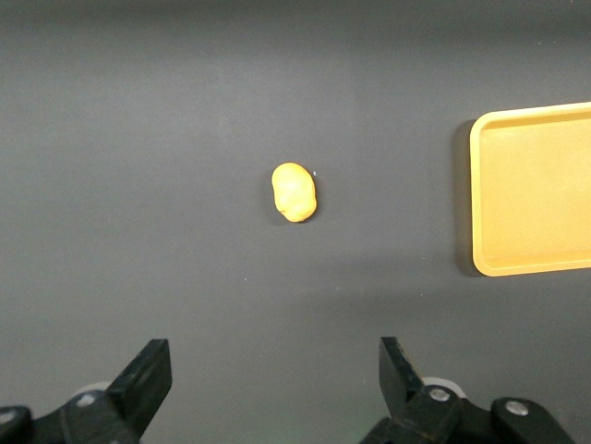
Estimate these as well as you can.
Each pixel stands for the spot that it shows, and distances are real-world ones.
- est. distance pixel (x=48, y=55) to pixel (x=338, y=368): 0.72 m
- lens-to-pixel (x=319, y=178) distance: 0.60 m
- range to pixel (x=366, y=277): 0.62 m
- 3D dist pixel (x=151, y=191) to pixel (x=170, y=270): 0.14 m
